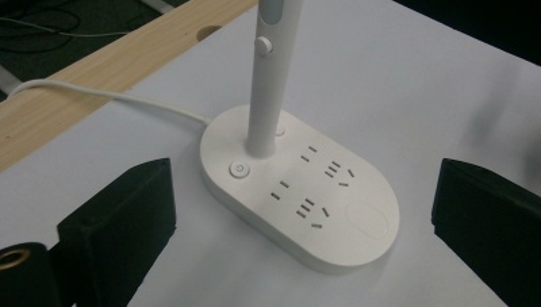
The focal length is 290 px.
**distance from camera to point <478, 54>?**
0.414 m

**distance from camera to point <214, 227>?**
0.242 m

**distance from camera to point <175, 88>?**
0.322 m

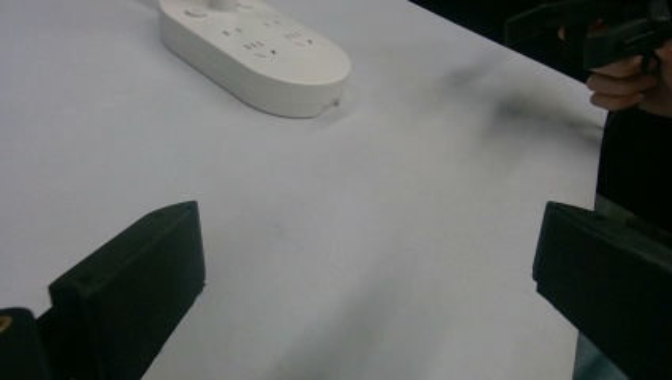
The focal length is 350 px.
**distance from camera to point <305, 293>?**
0.169 m

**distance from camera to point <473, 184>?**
0.264 m

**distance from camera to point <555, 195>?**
0.282 m

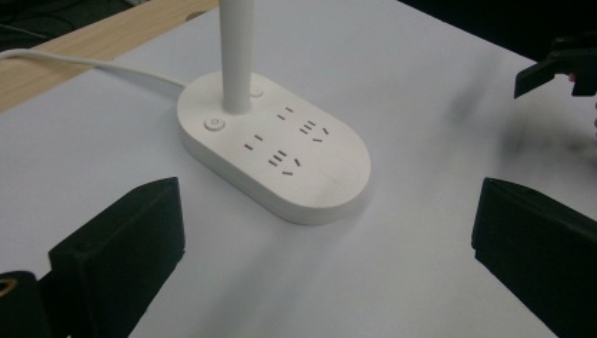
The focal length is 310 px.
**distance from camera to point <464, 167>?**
0.313 m

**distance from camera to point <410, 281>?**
0.237 m

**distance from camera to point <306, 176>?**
0.241 m

